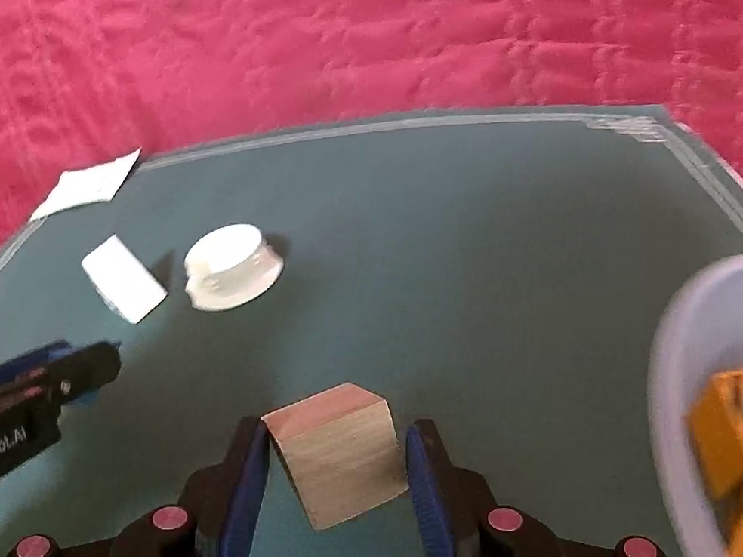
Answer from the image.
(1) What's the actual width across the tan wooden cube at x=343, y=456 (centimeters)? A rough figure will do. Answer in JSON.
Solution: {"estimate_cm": 3}
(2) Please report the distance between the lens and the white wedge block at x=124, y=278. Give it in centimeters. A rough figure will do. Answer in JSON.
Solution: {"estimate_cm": 29}
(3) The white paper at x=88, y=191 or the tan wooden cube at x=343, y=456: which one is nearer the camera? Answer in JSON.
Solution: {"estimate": "tan wooden cube"}
